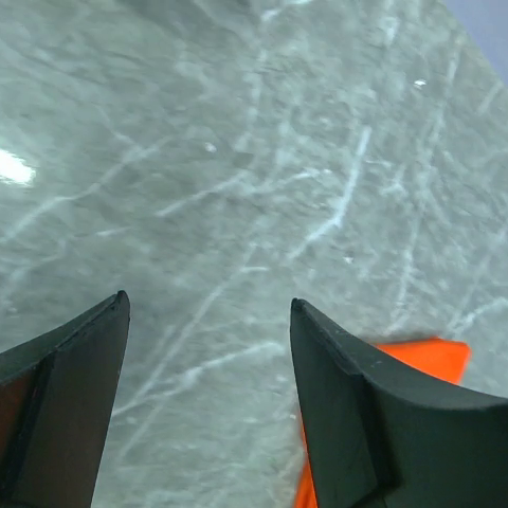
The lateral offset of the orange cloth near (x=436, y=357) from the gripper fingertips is 0.233 meters to the right.
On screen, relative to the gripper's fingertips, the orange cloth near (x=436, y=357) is lower.
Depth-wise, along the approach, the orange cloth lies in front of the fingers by 0.121 meters.
